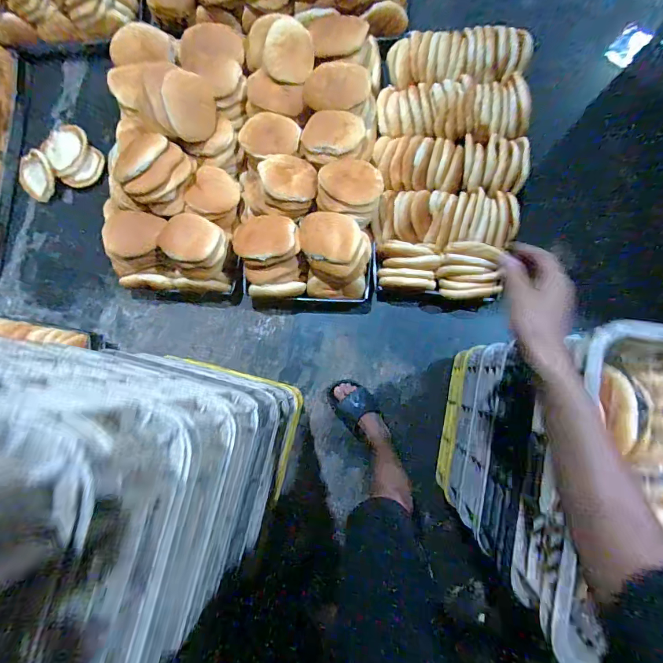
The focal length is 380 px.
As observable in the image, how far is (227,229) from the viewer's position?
42.84 inches

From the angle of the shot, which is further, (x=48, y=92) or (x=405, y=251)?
(x=48, y=92)

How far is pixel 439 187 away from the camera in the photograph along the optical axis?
1.094 m

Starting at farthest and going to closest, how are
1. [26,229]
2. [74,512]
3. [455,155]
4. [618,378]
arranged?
[26,229] > [455,155] > [618,378] > [74,512]

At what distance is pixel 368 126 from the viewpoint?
1.056 m

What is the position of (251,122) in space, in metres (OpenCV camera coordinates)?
(-0.213, -0.555, 1.007)

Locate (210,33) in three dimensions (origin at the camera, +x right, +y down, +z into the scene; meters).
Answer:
(-0.333, -0.824, 1.046)

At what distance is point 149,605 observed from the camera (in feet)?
1.102

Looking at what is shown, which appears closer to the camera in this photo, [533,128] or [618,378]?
[618,378]

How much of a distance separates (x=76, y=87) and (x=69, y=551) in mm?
1616

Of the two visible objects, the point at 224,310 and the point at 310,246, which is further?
the point at 224,310

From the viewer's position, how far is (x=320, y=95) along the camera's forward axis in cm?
104.4

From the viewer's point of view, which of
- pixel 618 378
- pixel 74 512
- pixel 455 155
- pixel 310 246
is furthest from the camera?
pixel 455 155

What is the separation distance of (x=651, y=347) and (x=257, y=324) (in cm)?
92.7

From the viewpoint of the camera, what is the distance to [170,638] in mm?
420

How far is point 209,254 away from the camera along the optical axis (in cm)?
100.9

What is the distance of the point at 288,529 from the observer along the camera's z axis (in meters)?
1.053

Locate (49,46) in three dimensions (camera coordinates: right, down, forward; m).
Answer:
(-0.907, -0.917, 1.218)

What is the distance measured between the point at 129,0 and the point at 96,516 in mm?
1603

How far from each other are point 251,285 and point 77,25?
1.029m

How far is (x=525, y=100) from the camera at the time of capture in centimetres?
106.7

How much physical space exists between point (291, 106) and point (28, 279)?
3.318 ft

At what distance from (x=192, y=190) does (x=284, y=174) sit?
10.16 inches
